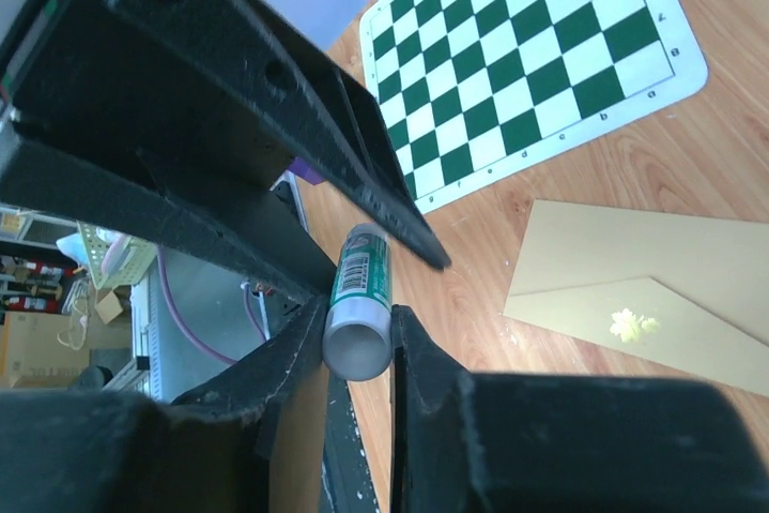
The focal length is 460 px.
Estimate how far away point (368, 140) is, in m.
0.176
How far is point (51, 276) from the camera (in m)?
4.154
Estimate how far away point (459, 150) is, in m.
0.490
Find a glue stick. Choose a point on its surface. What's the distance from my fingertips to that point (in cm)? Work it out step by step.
Where the fingertips would meet: pixel (360, 310), depth ≈ 14.9 cm
Glue stick: pixel (356, 350), depth ≈ 11.9 cm
Ahead = object depth - fingertip depth = 11.9 - 14.9 = -3.0 cm
Right of the fingertips ≈ 0.0 cm
Down from the fingertips ≈ 0.7 cm
Straight-line distance = sqrt(ahead^2 + right^2 + down^2) = sqrt((-3.0)^2 + 0.0^2 + 0.7^2) = 3.1 cm
